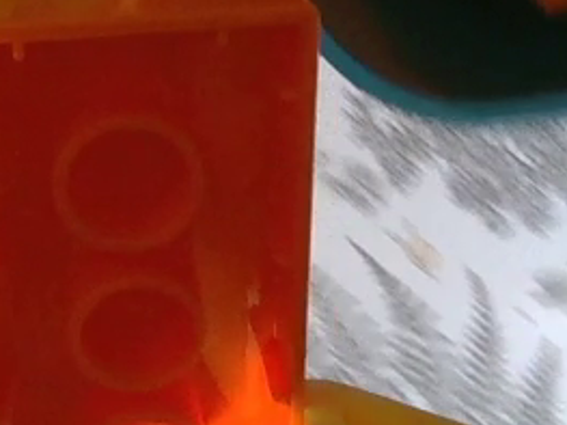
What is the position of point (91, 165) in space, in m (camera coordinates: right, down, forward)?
(-0.017, -0.004, 0.073)

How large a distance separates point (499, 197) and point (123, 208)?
19.9cm

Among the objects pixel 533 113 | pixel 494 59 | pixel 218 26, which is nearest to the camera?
pixel 218 26

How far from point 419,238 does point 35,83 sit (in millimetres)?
223

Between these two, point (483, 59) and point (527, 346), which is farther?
point (527, 346)

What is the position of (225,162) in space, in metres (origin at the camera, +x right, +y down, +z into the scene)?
(-0.005, -0.004, 0.075)

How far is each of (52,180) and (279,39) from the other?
23 millimetres

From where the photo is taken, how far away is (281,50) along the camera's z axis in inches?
2.83

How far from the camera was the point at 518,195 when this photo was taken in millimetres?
255

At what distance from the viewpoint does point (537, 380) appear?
273 mm

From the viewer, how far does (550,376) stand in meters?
0.270

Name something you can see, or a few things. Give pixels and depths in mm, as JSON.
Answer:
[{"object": "orange brick", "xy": [128, 275], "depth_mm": 78}]

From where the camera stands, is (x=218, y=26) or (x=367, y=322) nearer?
(x=218, y=26)

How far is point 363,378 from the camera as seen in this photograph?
31.8 cm

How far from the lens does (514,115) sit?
0.556ft

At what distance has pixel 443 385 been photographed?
29.7 centimetres

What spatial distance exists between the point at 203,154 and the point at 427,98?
11.5cm

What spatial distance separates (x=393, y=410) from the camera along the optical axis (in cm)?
8.7
